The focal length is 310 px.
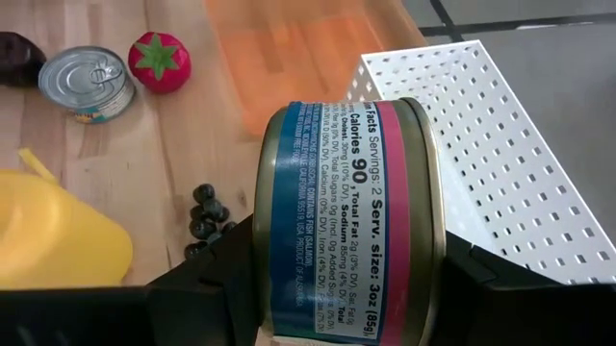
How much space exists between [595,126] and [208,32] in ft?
7.07

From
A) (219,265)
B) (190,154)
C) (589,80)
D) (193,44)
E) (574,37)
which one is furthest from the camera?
(574,37)

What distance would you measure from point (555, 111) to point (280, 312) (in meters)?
2.17

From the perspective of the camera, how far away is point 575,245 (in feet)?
0.90

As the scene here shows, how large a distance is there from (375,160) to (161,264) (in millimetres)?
295

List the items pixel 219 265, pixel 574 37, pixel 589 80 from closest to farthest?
pixel 219 265 < pixel 589 80 < pixel 574 37

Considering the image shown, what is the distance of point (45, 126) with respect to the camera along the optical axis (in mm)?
344

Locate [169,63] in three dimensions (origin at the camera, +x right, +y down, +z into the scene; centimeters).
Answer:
(-14.9, -11.7, 34.1)

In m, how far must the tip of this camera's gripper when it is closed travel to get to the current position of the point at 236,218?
0.24

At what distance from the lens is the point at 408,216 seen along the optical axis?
0.07 meters

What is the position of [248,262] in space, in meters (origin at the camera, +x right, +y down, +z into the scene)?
(-0.013, 0.022, 0.073)

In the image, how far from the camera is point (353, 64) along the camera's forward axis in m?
0.45

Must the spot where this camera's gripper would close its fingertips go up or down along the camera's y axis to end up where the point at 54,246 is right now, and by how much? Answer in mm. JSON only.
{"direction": "down", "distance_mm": 27}

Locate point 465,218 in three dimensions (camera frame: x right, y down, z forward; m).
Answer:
(0.190, 0.058, 0.372)

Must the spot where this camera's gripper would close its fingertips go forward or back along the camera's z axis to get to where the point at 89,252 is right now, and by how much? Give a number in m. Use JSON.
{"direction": "forward", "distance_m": 0.112}

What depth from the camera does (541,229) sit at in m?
0.30

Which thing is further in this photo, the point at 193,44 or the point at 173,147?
the point at 193,44

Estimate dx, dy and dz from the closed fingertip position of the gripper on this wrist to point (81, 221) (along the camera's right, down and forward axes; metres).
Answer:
(-0.162, 0.016, 0.100)

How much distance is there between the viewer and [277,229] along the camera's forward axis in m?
0.07

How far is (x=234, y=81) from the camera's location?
407mm

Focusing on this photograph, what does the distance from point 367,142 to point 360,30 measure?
457 millimetres

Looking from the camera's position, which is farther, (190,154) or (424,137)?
(190,154)

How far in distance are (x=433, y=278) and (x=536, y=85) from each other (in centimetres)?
219.5

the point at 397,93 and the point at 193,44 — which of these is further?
the point at 193,44

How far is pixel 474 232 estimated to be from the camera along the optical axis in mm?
366

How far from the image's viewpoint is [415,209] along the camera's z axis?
71mm

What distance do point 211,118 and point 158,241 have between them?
0.15 m
